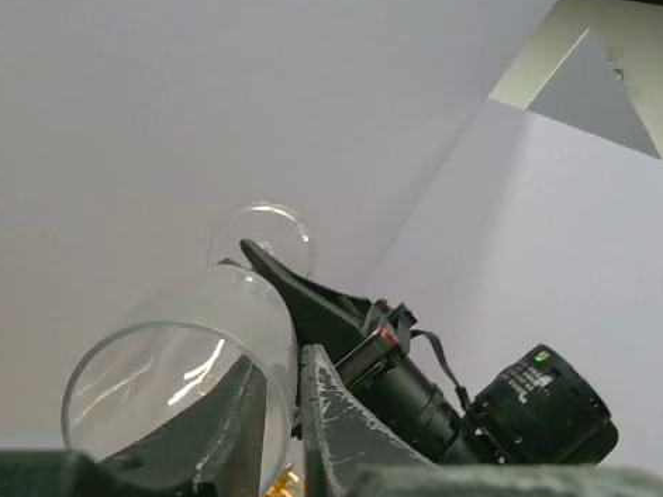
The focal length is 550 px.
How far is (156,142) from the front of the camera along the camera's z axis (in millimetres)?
746

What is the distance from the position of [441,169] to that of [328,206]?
273 millimetres

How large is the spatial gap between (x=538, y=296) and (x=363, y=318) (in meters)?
0.687

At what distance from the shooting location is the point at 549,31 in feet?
7.827

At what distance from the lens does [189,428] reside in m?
0.087

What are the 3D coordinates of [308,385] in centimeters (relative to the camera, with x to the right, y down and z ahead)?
(-0.5, 2.8, 11.2)

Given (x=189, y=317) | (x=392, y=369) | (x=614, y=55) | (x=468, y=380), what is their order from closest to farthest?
(x=189, y=317)
(x=392, y=369)
(x=468, y=380)
(x=614, y=55)

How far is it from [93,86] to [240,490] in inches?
26.81

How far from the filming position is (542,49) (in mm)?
2379

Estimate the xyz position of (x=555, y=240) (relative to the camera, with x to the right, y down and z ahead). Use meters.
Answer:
(0.380, -0.014, 0.942)

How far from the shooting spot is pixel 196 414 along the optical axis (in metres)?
0.094

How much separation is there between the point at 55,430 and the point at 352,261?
0.606m

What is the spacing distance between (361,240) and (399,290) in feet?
0.417

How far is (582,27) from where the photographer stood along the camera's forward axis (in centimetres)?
231.1

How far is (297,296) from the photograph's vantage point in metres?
0.277

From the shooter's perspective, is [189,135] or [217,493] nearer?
[217,493]

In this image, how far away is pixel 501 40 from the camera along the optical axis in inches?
42.29

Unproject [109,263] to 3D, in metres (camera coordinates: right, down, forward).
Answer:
(-0.323, 0.023, 0.783)

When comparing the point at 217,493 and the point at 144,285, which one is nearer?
the point at 217,493

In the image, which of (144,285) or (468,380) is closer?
(144,285)

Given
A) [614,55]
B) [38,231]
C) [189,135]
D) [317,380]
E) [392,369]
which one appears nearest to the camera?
[317,380]

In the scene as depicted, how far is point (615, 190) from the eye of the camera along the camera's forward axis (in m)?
0.906

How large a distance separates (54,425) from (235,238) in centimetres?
71.9
